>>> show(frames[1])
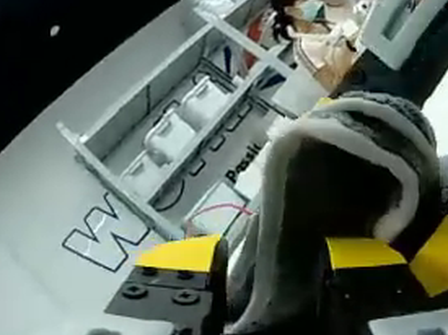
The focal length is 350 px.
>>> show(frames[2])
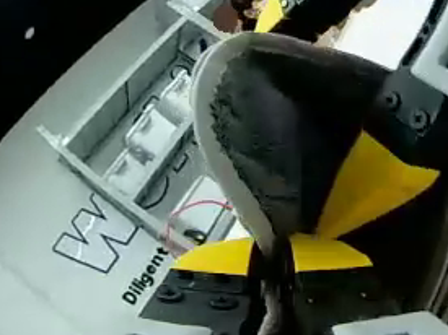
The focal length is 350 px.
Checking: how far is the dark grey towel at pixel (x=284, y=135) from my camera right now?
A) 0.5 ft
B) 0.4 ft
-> B
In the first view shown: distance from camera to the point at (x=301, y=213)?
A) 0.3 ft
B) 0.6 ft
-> A
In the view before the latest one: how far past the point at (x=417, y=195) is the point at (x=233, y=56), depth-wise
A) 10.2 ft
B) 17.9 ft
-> A
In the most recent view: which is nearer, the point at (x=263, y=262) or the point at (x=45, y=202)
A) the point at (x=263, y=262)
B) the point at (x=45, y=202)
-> A
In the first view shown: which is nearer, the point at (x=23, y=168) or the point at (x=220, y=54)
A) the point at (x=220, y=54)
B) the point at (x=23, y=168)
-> B
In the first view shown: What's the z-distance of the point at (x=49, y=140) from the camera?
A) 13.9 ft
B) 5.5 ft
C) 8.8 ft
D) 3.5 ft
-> C
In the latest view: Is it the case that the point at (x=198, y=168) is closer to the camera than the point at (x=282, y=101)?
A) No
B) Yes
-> A
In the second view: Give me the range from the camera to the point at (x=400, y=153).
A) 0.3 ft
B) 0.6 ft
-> A
